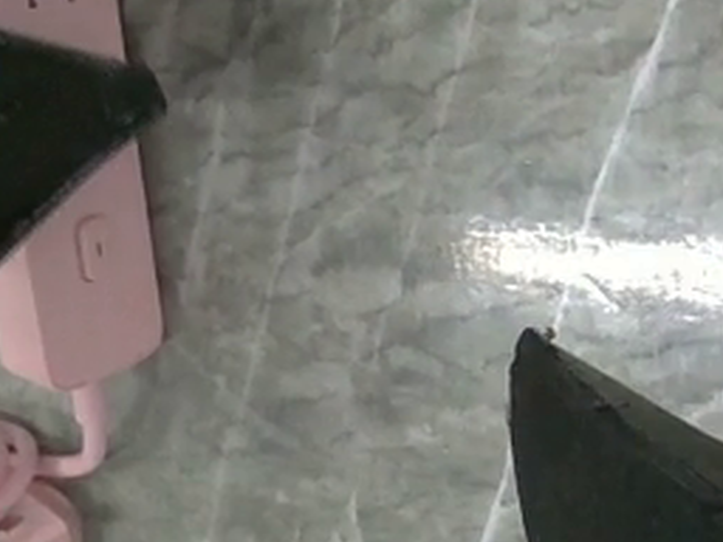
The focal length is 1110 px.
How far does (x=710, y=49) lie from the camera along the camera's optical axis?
217 mm

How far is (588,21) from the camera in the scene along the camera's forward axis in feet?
0.75

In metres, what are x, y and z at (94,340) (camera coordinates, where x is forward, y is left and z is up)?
(0.308, 0.075, -0.019)

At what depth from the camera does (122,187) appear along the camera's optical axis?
305 millimetres

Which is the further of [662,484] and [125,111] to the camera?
[125,111]

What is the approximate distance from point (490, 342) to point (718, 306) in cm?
5.4

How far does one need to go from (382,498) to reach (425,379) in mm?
39

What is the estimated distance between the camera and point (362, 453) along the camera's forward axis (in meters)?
0.30

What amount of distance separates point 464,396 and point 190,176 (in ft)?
0.32

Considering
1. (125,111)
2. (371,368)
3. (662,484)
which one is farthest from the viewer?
(371,368)

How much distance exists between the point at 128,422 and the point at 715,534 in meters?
0.28

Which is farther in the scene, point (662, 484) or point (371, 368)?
point (371, 368)

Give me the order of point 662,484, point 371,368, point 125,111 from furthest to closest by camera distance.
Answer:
point 371,368, point 125,111, point 662,484

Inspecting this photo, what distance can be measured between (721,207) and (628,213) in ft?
0.06

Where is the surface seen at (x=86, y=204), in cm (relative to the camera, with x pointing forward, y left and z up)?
(29.8, 7.6, 1.8)

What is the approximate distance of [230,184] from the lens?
29.9 cm

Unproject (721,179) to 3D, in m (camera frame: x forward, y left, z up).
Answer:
(0.223, -0.069, 0.018)

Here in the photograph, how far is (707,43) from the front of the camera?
21.7 centimetres

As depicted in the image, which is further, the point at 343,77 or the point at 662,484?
the point at 343,77

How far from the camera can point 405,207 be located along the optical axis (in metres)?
0.27

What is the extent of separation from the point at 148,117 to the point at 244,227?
47 mm

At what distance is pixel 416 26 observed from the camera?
252 mm

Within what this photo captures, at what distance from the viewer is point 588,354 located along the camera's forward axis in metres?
0.25
